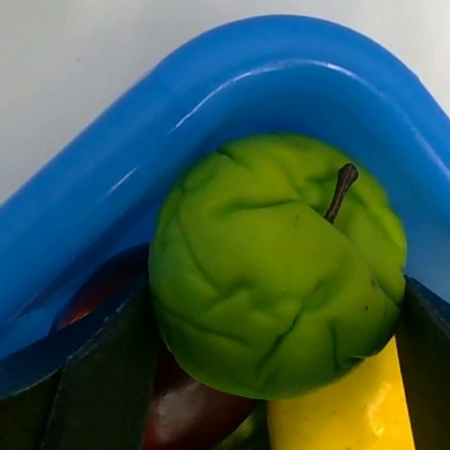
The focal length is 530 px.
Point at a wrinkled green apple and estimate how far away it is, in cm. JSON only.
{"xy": [280, 243], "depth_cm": 11.3}
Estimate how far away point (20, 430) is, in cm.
6.6
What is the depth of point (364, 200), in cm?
13.0
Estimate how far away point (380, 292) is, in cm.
12.3
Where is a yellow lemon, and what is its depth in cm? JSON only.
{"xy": [343, 435], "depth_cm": 16.3}
